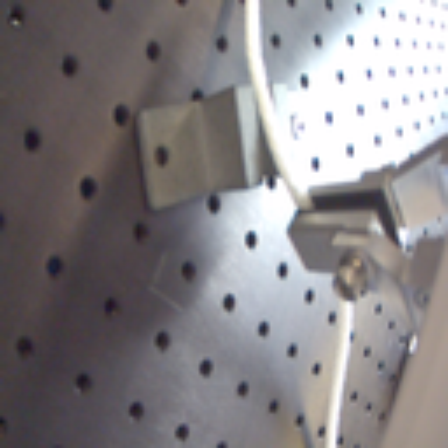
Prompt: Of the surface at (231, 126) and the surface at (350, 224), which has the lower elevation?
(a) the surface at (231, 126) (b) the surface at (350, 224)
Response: (a) the surface at (231, 126)

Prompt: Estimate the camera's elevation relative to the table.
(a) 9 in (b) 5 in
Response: (b) 5 in

